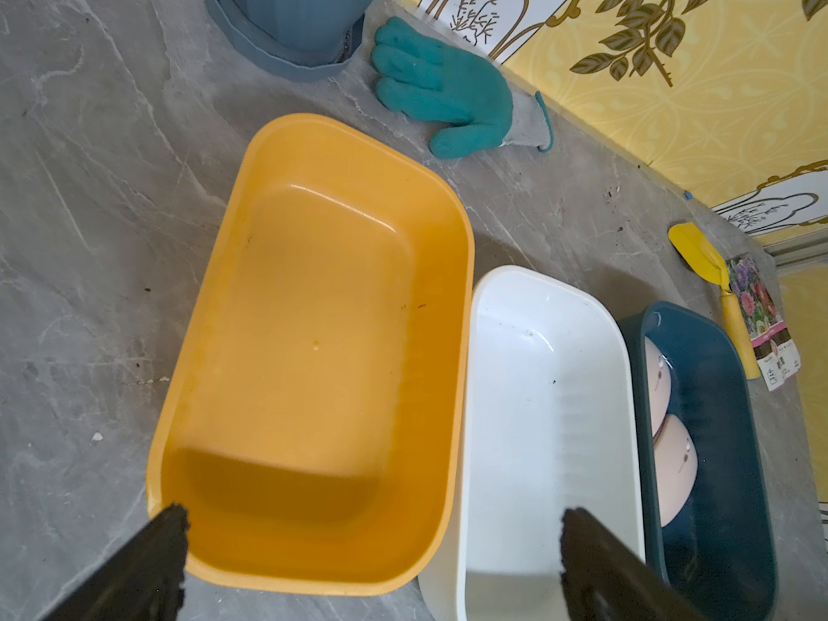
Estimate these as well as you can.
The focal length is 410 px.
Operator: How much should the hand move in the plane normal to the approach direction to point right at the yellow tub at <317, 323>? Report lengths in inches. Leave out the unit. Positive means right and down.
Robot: -1, 2
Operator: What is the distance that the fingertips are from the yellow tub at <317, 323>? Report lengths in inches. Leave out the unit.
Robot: 8
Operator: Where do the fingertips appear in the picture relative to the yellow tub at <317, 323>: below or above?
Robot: below
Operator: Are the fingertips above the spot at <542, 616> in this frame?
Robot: yes
